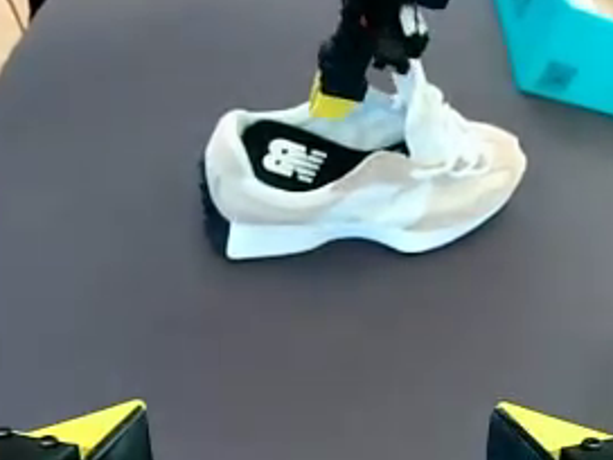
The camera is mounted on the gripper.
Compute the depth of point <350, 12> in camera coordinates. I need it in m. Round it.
I'd estimate 0.24 m.

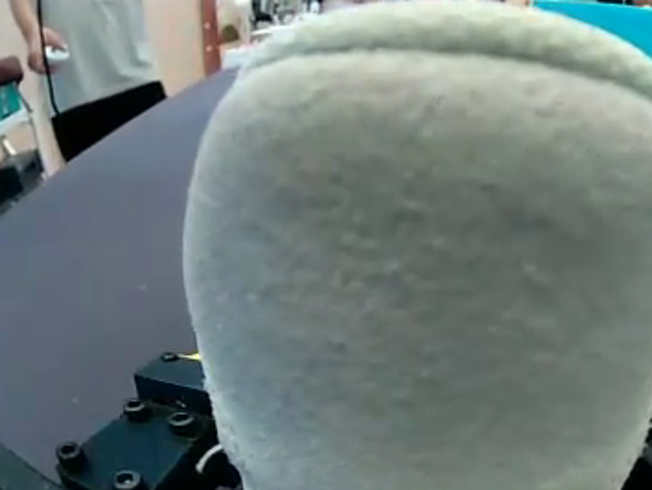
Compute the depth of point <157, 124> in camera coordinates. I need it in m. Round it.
I'd estimate 0.48 m.

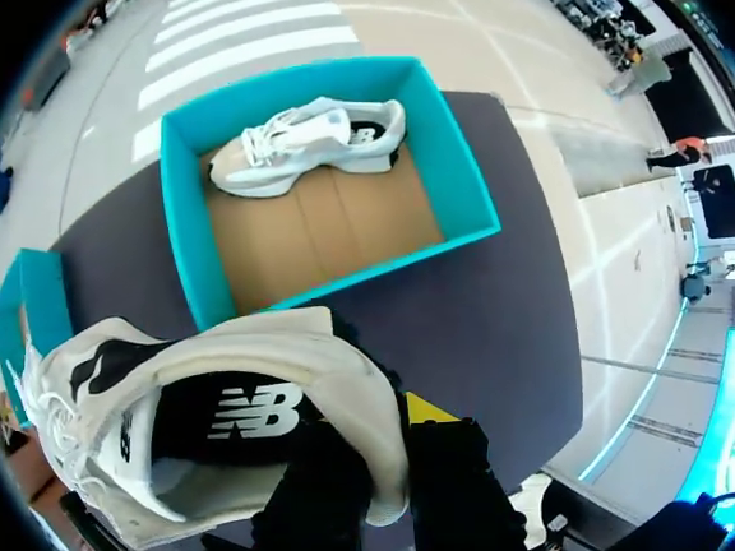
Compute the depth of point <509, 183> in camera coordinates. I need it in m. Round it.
I'd estimate 0.49 m.

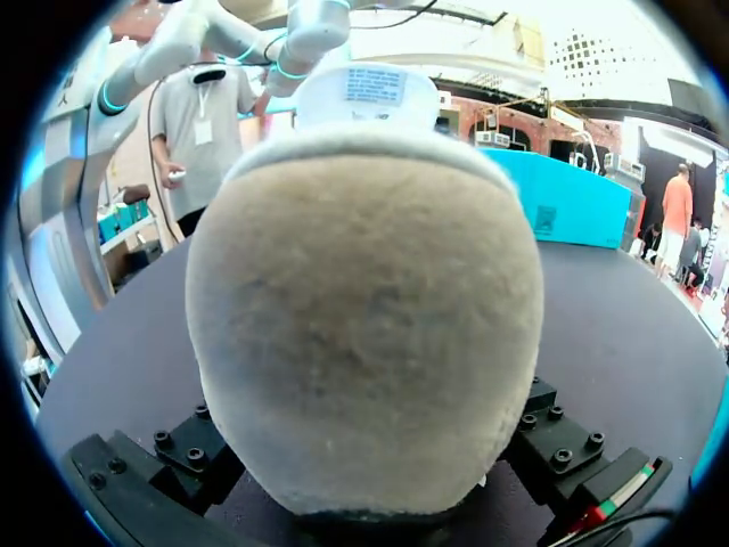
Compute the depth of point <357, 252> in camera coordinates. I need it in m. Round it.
I'd estimate 0.04 m.

